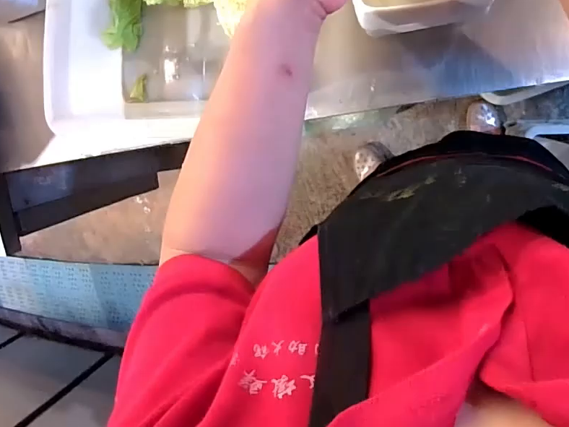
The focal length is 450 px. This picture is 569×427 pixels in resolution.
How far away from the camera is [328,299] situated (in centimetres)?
22.7

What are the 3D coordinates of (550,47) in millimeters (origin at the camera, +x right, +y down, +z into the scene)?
(287, -174, 395)

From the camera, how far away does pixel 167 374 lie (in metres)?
0.222

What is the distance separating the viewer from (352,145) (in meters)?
1.276

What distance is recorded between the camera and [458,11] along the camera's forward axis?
331mm

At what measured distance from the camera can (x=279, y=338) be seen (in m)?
0.214

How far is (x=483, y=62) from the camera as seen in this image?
42.0 cm

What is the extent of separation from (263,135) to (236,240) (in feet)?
0.249

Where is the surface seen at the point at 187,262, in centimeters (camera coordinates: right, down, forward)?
(-6.6, 3.4, 29.6)

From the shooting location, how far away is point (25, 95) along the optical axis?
0.636 meters

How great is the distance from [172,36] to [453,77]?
34.7 cm

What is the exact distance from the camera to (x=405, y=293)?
0.217 metres

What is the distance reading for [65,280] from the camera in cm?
181.0

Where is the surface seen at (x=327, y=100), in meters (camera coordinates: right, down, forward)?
(0.048, -0.126, 0.486)
